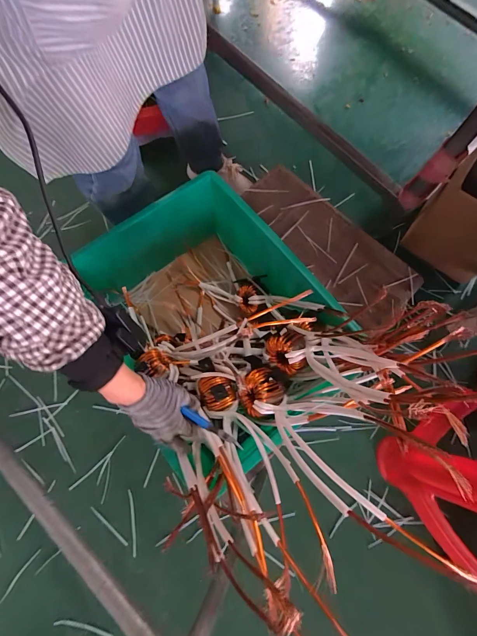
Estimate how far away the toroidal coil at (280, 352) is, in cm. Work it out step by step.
Edge pixels: (289, 330), (289, 376)
True size ≈ 9.0 cm
Size in the image = 376 − 330 = 46 px
Focal length ≈ 310 px
Distance from the camera = focal length × true size ÷ size in the image = 310 × 9.0 ÷ 46 = 60.7 cm
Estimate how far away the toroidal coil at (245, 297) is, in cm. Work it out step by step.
Edge pixels: (245, 284), (249, 315)
True size ≈ 7.8 cm
Size in the image = √((249 − 245)² + (315 − 284)²) = 31 px
Distance from the camera = focal length × true size ÷ size in the image = 310 × 7.8 ÷ 31 = 78.0 cm
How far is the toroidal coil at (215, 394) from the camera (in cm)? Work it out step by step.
Edge pixels: (197, 391), (237, 391)
True size ≈ 7.3 cm
Size in the image = 237 − 197 = 40 px
Distance from the camera = focal length × true size ÷ size in the image = 310 × 7.3 ÷ 40 = 56.6 cm
